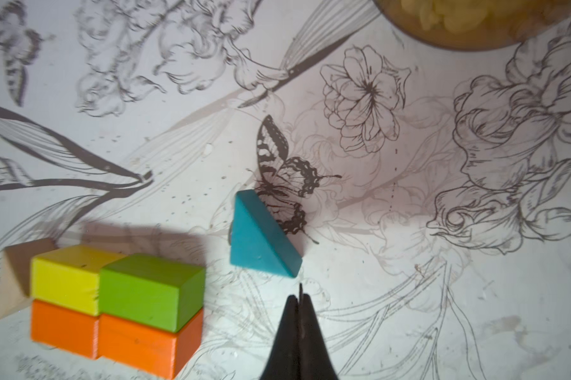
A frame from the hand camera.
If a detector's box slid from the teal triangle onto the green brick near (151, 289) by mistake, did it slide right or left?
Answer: Left.
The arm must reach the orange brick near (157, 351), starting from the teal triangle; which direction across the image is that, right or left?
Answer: Left.
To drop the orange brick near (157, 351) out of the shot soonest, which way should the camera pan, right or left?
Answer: Right.
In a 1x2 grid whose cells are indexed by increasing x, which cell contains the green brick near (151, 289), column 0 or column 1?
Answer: Column 0.
